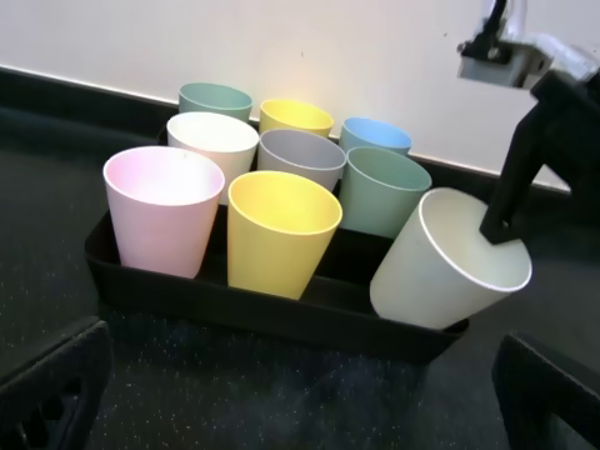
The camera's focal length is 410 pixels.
Operator: Distance of the white cup at (211, 138) from camera < 20 inches? Reply YES or NO.
Robot: YES
Operator: Give me the depth of the black tray at (266, 310). No need to be exact.
Robot: Estimated at 10 inches.
Operator: Out of the pink cup at (164, 205) and pixel (295, 200), which one is the farther away?
Robot: Looks like pixel (295, 200).
Operator: I'd like to know how much farther pixel (311, 131) is than the pale green cup at (385, 188) from where the camera is. No need to be exact.
Robot: 3 inches farther.
Operator: Measure how far the black tray at (266, 310) and the pale green cup at (385, 188) are from each other. No need to be exact.
Robot: About 6 inches apart.
Operator: Along the optical axis, what's the offset from pixel (498, 331) to pixel (360, 56)? No need to be exact.
Robot: 4 inches farther.
Operator: Need to know the nearer one: pixel (323, 370) or pixel (189, 401).
Robot: Pixel (189, 401) is in front.
